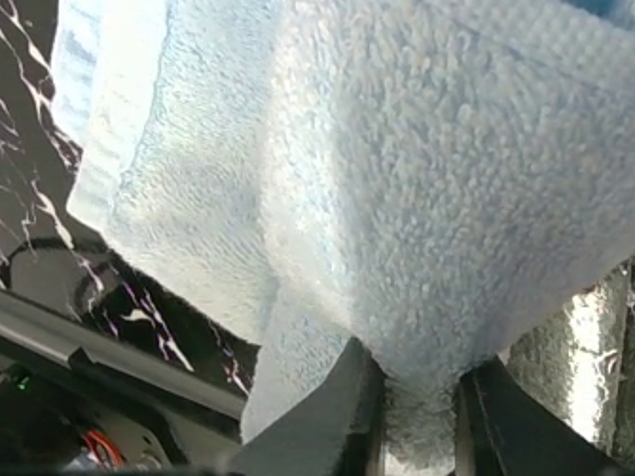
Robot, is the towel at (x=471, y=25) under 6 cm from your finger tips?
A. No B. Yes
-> A. No
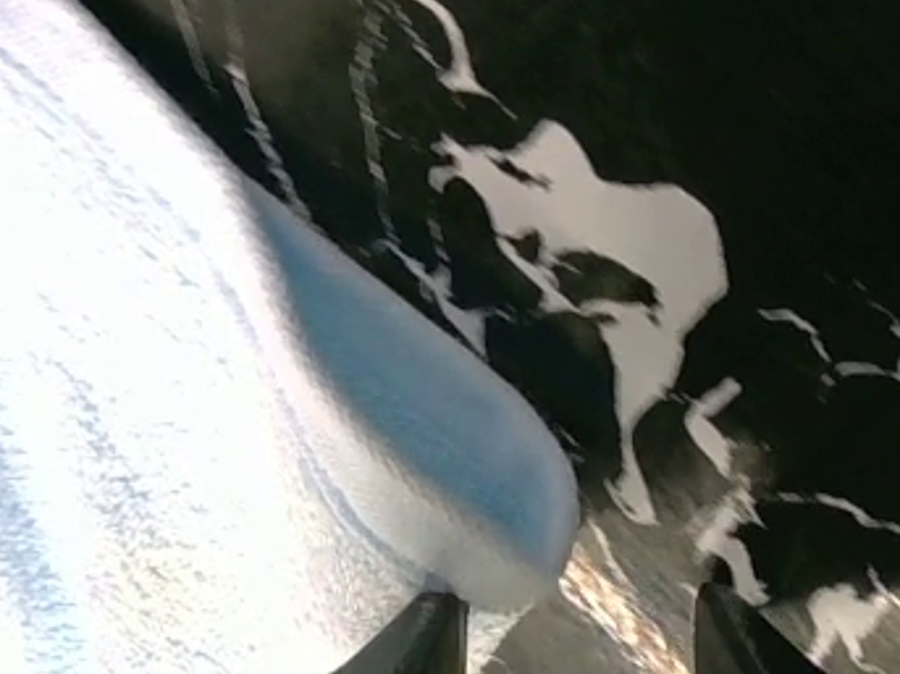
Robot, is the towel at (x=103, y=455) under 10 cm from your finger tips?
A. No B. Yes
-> B. Yes
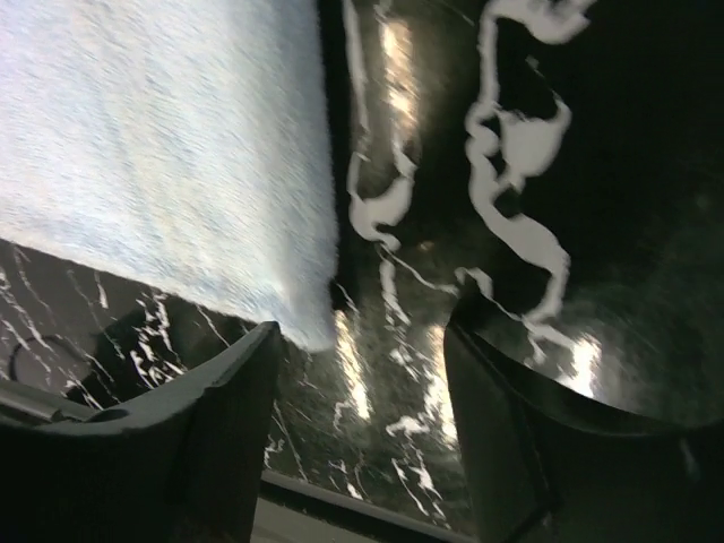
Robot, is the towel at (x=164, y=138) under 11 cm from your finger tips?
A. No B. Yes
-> B. Yes
